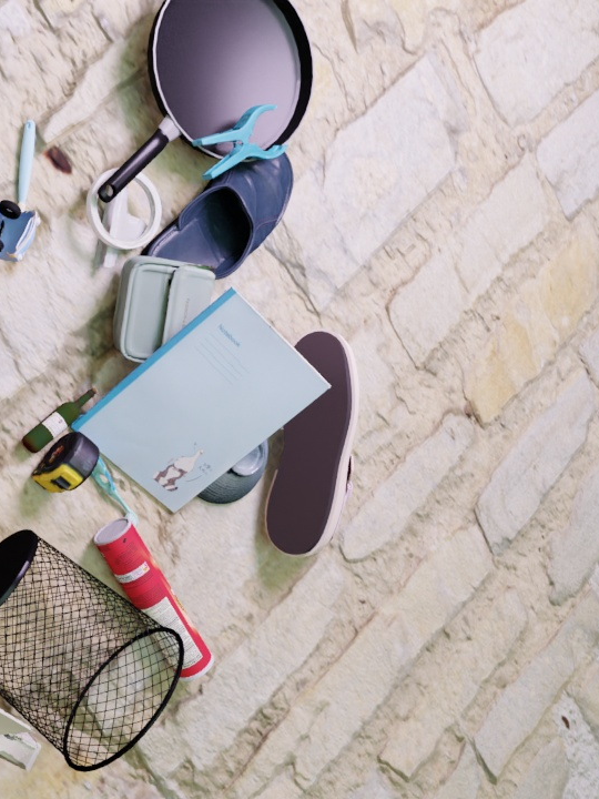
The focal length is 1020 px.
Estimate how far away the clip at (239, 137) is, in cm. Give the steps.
Endpoints: (202, 175), (286, 147)
Real size: about 10.4 cm
Size in the image = sqrt((286 - 202)^2 + (175 - 147)^2) = 89 px
Distance from the camera = focal length * real size / size in the image = 1020 * 10.4 / 89 = 119.2 cm
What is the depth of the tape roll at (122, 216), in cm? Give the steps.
Endpoints: (115, 169), (115, 248)
Real size: about 9.2 cm
Size in the image = 248 - 169 = 79 px
Distance from the camera = focal length * real size / size in the image = 1020 * 9.2 / 79 = 118.8 cm
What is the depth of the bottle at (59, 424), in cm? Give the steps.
Endpoints: (25, 449), (96, 390)
Real size: about 10.5 cm
Size in the image = sqrt((96 - 25)^2 + (449 - 390)^2) = 92 px
Distance from the camera = focal length * real size / size in the image = 1020 * 10.5 / 92 = 116.4 cm
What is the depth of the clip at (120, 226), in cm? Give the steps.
Endpoints: (126, 190), (99, 267)
Real size: about 9.5 cm
Size in the image = sqrt((126 - 99)^2 + (267 - 190)^2) = 82 px
Distance from the camera = focal length * real size / size in the image = 1020 * 9.5 / 82 = 118.2 cm
